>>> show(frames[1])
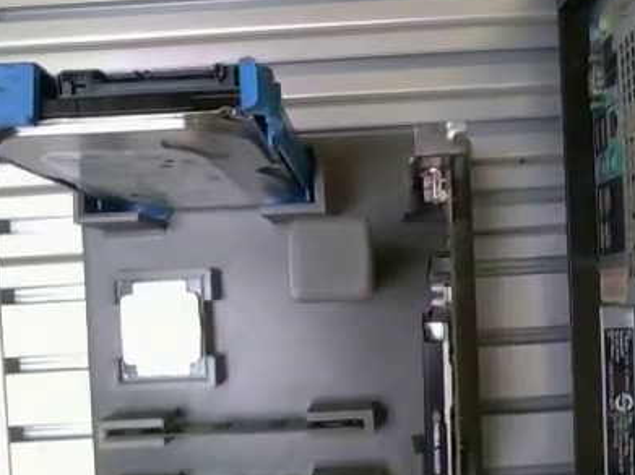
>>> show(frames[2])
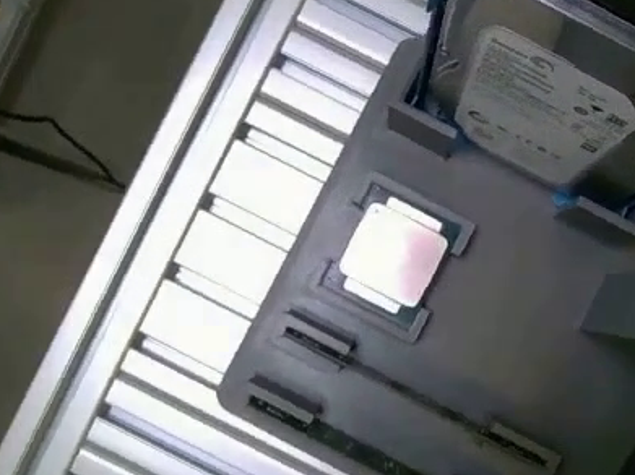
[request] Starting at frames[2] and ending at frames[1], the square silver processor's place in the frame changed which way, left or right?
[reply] left
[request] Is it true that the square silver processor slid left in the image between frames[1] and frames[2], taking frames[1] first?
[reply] no
